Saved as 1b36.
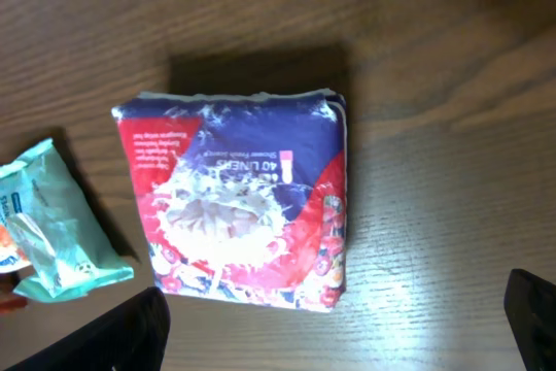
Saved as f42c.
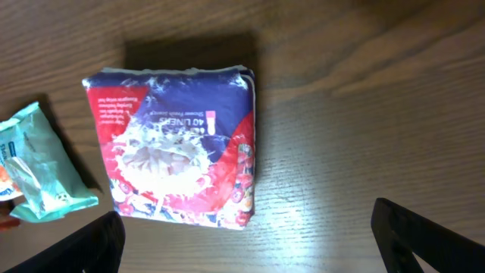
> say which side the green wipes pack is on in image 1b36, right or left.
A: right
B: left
B
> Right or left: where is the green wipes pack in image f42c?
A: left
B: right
A
